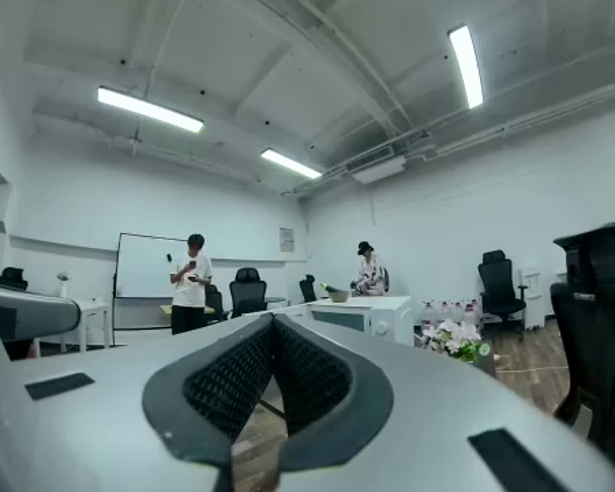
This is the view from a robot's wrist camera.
[INFO] farther from camera (the spot at pixel x=213, y=149 vs the spot at pixel x=177, y=40): The spot at pixel x=213, y=149
[INFO] measured distance the spot at pixel x=340, y=147 to the spot at pixel x=127, y=303: 15.4 ft
[INFO] measured depth of the spot at pixel x=240, y=286: 9.6 ft
[INFO] the spot at pixel x=340, y=147 camera range: 12.8 ft
[INFO] the spot at pixel x=222, y=57 depth (from camera): 5.6 ft
